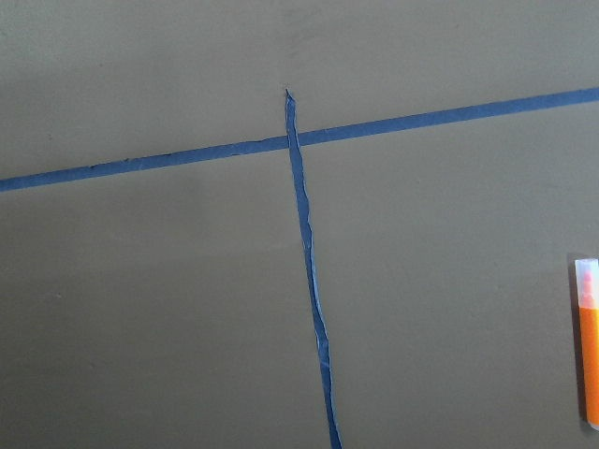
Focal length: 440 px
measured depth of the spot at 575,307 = 33.8 cm
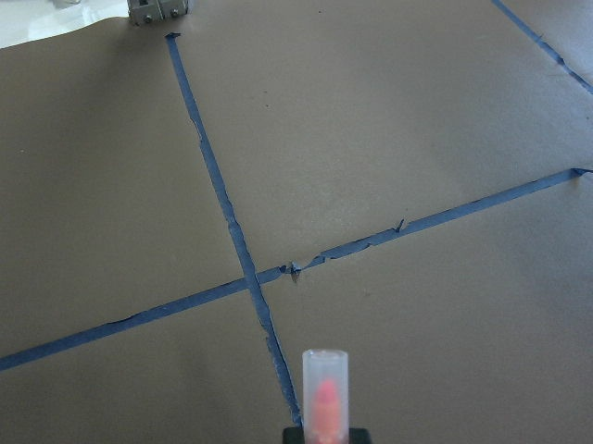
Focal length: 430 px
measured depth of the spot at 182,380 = 29.9 cm
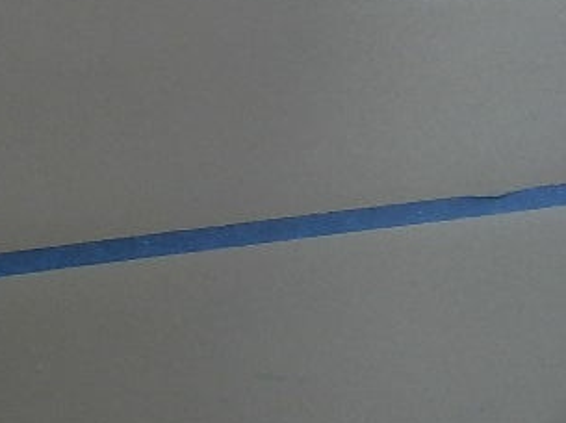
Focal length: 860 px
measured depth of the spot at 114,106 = 37.4 cm
